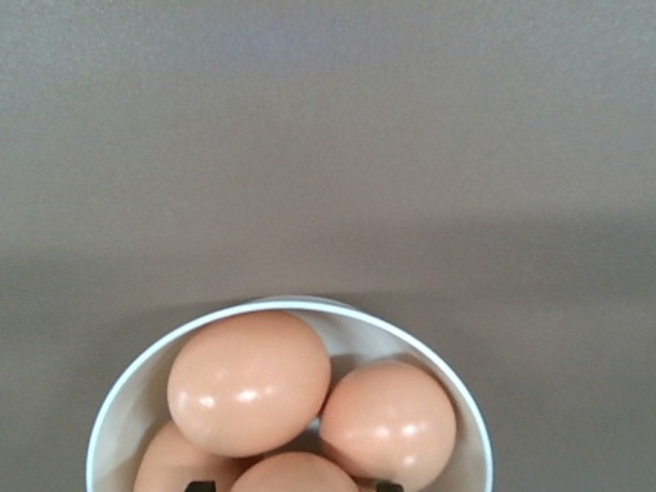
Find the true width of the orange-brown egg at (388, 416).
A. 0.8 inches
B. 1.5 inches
B. 1.5 inches
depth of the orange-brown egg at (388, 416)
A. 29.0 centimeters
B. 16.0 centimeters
B. 16.0 centimeters
